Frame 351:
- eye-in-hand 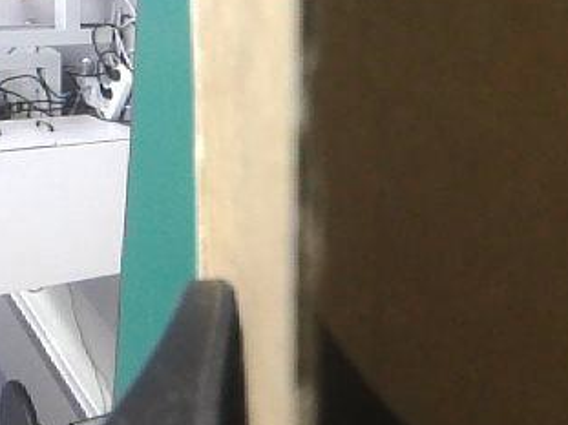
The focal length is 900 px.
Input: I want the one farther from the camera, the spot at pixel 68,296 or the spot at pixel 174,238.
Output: My answer is the spot at pixel 68,296.
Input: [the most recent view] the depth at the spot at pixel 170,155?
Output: Roughly 538 millimeters from the viewpoint.
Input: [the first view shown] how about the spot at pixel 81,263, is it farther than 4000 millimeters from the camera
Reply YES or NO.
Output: NO
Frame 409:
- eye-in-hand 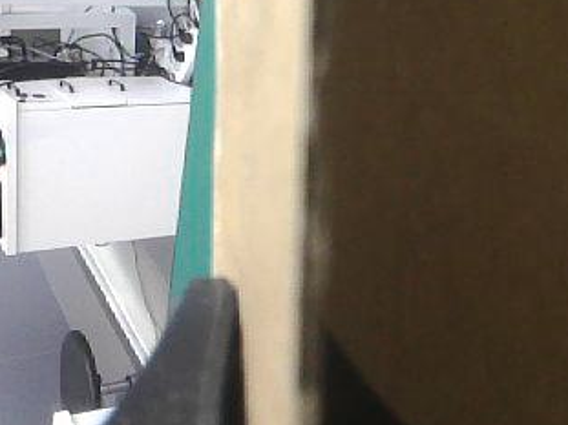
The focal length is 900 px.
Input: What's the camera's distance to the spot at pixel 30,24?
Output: Looks like 2613 millimeters.
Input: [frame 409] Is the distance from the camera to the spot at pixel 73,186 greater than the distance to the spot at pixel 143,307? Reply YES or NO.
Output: NO
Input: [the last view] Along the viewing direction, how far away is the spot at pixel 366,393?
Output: I'd estimate 89 millimeters.
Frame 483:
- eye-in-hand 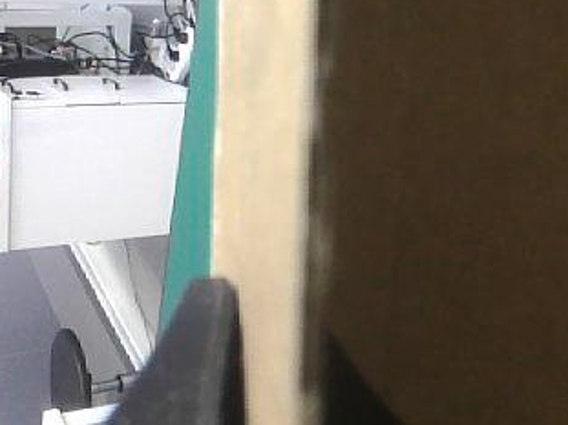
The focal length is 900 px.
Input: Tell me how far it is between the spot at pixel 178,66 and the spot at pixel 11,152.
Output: Roughly 545 millimeters in a straight line.
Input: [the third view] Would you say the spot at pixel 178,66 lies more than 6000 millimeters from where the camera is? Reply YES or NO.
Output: NO
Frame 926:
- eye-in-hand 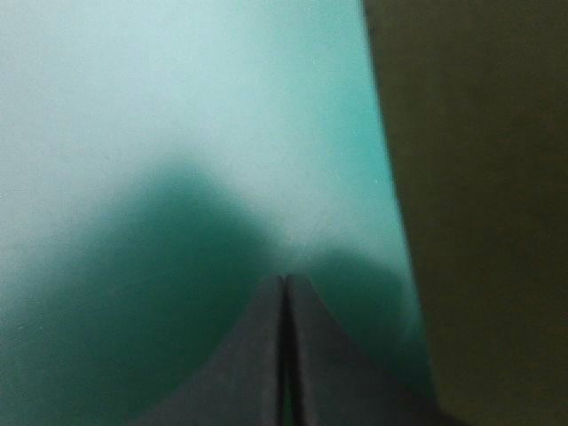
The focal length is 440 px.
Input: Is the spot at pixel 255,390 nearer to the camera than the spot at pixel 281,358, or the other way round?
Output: The spot at pixel 255,390 is the nearer one.
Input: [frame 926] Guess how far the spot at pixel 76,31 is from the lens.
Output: Around 118 millimeters.
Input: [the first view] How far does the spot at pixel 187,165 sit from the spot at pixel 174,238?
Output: Somewhere around 51 millimeters.
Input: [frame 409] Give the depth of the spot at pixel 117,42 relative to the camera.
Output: 2719 millimeters, roughly.
